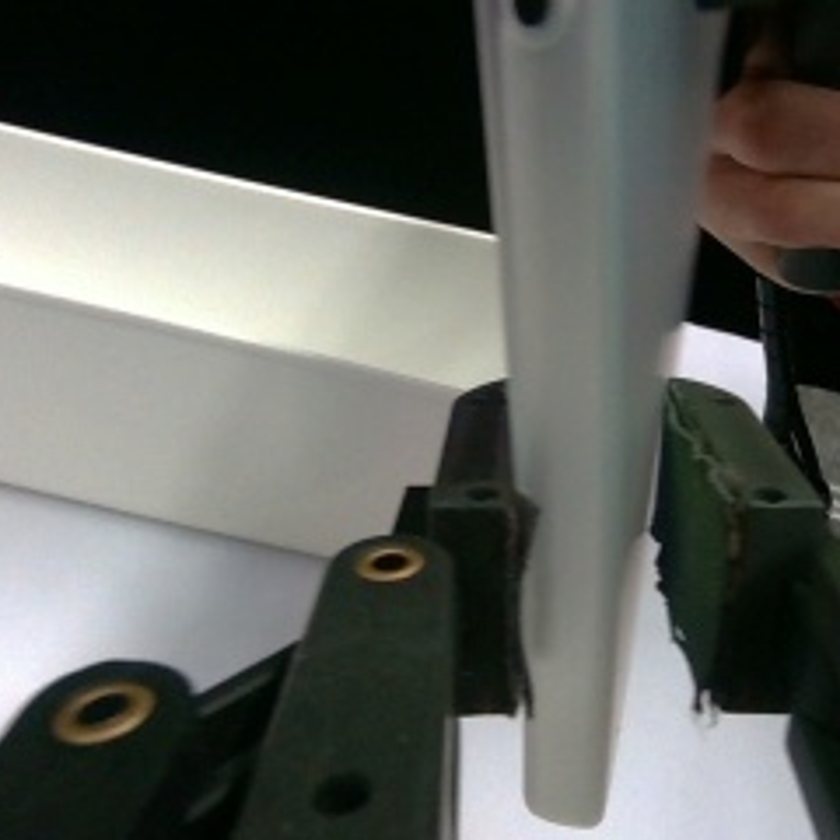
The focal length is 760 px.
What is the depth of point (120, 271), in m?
0.307
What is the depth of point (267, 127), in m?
0.841
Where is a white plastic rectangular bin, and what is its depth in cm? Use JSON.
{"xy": [152, 341], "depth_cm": 21.5}
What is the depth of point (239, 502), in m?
0.256
